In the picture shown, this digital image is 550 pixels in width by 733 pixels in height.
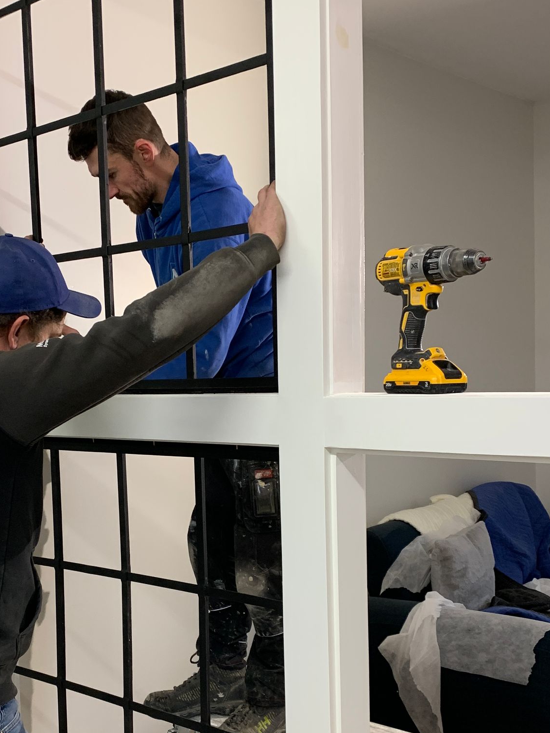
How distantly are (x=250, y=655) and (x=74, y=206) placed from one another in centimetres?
154

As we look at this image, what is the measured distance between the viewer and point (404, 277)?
163 cm

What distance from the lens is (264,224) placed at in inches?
64.8

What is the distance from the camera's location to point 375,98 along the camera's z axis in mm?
4557

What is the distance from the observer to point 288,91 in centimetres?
165

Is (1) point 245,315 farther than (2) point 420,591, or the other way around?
(2) point 420,591

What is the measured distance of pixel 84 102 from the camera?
297 cm

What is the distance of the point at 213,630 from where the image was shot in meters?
2.00

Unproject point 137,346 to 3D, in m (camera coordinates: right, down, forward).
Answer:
(-0.21, -0.03, 1.43)

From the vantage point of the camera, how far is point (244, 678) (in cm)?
194

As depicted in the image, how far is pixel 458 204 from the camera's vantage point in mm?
5195

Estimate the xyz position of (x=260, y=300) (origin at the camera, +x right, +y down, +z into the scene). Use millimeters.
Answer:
(-30, -130, 1923)

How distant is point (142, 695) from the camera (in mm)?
2852

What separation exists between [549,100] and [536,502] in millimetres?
2415

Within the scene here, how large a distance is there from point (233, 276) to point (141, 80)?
1.82 meters

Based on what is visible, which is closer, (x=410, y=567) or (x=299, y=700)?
(x=299, y=700)

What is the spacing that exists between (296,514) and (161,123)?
2.05 meters

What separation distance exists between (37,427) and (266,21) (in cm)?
80

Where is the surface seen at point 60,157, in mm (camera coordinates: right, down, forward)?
(-638, -616, 2821)

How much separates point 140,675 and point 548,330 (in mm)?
3838

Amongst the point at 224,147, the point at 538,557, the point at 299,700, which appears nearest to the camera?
the point at 299,700

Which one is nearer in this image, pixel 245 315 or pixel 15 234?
pixel 245 315

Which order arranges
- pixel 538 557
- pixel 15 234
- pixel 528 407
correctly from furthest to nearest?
pixel 538 557, pixel 15 234, pixel 528 407
